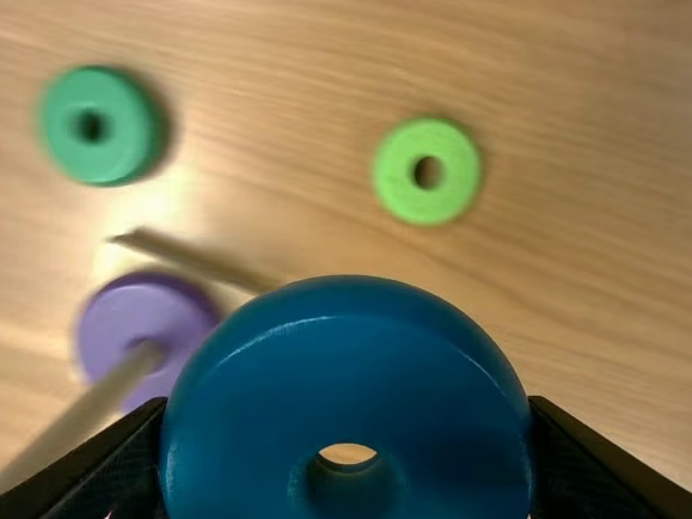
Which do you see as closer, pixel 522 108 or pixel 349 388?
pixel 349 388

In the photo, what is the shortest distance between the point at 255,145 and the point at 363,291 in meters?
0.183

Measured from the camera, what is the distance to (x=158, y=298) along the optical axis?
0.724 feet

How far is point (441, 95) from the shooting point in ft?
0.771

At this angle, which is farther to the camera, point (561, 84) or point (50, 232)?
point (50, 232)

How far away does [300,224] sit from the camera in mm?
252

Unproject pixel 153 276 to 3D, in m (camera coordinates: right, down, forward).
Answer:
(-0.094, 0.008, 0.226)

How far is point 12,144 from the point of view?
0.244 meters

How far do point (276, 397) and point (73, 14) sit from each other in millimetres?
244

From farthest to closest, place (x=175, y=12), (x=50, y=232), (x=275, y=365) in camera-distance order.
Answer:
(x=50, y=232) → (x=175, y=12) → (x=275, y=365)

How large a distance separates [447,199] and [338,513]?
0.170 meters

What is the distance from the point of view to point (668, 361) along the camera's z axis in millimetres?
270

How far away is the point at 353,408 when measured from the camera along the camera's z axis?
0.254 ft

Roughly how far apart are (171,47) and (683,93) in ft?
0.857

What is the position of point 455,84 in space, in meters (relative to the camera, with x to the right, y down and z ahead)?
(0.056, -0.089, 0.234)

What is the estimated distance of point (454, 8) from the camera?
0.225 meters

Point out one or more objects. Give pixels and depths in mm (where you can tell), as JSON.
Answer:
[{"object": "light green ring", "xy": [400, 185]}, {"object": "peg", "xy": [77, 422], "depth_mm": 173}, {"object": "dark blue ring", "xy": [343, 378]}, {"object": "purple ring", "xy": [152, 315]}]

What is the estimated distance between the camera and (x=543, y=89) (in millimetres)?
234
